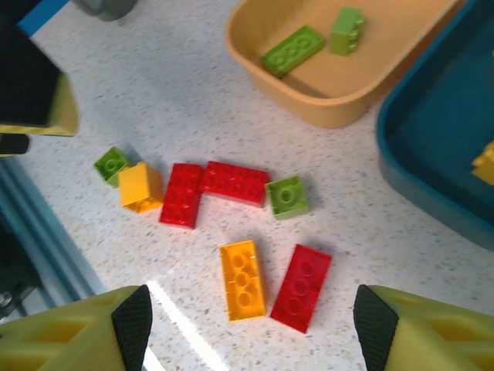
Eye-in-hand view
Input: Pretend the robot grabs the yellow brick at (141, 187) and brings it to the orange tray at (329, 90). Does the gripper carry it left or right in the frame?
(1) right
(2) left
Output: (1)
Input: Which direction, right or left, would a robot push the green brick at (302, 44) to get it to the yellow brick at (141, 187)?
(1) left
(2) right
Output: (1)
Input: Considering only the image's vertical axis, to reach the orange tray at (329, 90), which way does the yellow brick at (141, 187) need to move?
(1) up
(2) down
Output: (1)
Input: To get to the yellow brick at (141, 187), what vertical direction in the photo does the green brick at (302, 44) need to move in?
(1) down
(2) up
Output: (1)
